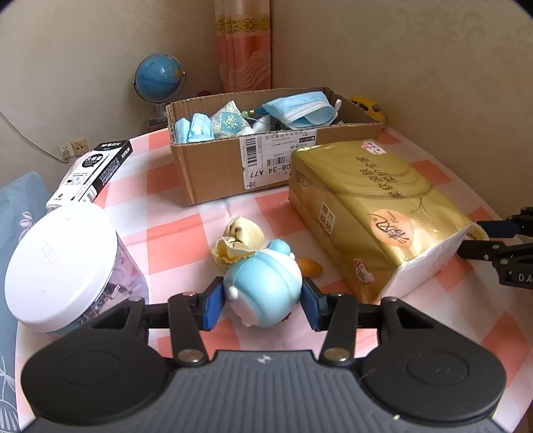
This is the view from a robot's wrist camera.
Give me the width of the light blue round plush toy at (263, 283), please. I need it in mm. Best guess: 44 millimetres.
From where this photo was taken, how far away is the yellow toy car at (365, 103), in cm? Around 37.7 centimetres.
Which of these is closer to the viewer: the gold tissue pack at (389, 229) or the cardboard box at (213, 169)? The gold tissue pack is nearer.
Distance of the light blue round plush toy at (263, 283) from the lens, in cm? About 12.7 centimetres from the camera.
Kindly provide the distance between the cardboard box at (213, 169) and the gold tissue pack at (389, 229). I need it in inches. Straight line: 6.0 inches.
